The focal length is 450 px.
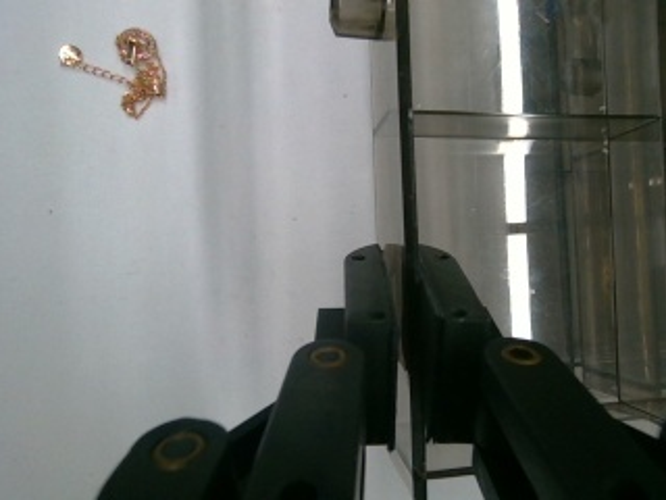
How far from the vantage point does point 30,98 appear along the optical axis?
0.163 meters

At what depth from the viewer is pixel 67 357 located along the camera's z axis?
164 mm

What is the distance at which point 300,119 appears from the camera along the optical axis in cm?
17.7

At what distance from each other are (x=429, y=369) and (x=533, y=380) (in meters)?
0.019

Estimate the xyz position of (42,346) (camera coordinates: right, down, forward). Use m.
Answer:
(-0.101, 0.034, 0.163)

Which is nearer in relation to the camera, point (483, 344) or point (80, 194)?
point (483, 344)

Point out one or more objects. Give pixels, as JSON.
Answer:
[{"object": "box", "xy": [592, 209]}, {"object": "thin clear panel", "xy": [406, 157]}, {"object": "small gold chain", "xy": [148, 84]}]

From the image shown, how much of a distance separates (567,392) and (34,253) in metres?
0.171

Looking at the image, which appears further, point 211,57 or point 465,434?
point 211,57

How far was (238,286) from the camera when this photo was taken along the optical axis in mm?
173

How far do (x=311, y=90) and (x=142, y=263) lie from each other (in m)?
0.091

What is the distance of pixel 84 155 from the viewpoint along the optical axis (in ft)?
0.542

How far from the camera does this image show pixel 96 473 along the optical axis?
0.165m

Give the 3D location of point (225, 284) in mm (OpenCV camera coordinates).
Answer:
(-40, 13, 172)

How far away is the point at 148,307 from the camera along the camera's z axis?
16.8 cm

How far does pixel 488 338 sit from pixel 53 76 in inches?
6.75

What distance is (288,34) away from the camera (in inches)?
6.97
